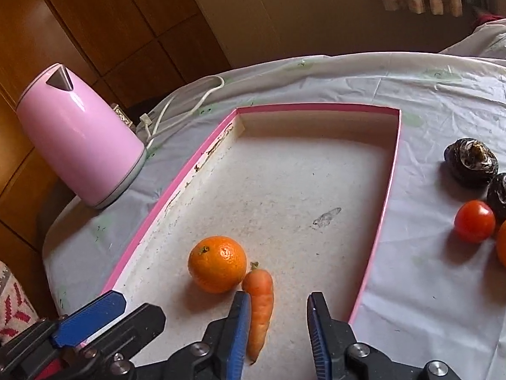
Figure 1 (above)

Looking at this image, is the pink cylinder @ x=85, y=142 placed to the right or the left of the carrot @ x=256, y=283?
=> left
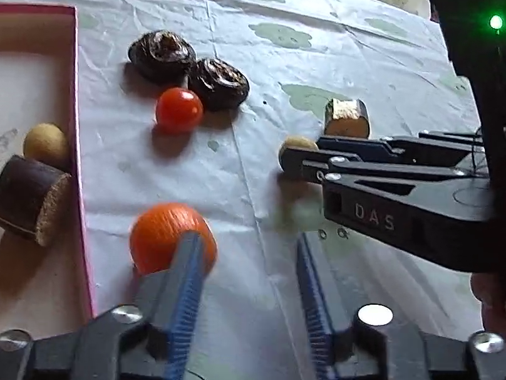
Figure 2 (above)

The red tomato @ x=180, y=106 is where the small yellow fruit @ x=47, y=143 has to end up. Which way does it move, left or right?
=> right
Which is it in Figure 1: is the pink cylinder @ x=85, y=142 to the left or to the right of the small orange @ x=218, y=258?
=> left
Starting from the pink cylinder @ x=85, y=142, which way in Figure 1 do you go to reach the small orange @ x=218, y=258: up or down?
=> down
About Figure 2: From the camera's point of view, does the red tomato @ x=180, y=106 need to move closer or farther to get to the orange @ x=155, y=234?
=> closer
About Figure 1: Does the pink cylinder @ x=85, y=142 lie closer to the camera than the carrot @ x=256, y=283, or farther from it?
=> farther
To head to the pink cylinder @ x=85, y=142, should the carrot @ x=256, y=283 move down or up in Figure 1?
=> up
